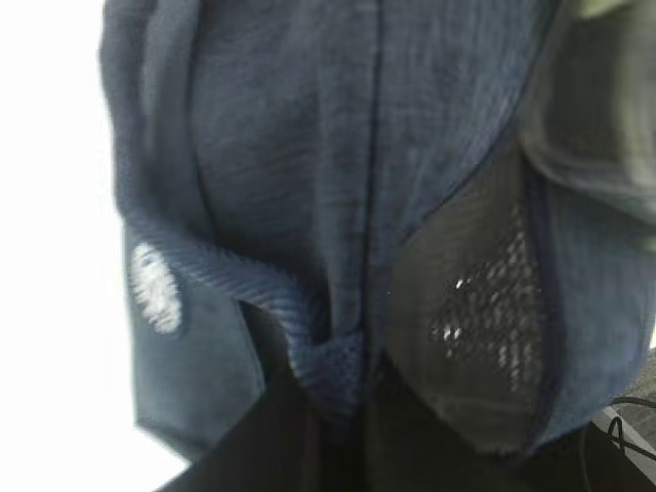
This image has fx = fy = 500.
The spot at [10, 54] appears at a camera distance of 307 mm.
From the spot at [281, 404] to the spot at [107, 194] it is 267 mm.
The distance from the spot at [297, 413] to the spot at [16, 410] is 297 mm.
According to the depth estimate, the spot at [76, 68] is 311 mm from the camera.
